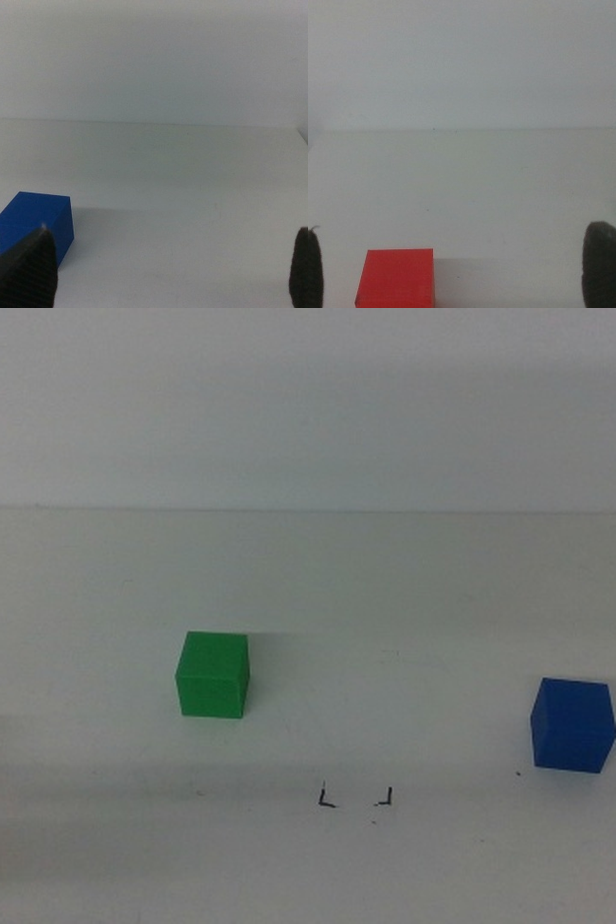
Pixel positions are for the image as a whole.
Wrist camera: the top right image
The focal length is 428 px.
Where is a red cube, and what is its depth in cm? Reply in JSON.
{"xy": [395, 283], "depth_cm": 27.2}
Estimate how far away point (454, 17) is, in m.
0.58
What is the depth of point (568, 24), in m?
0.58
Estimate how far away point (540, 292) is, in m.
0.35
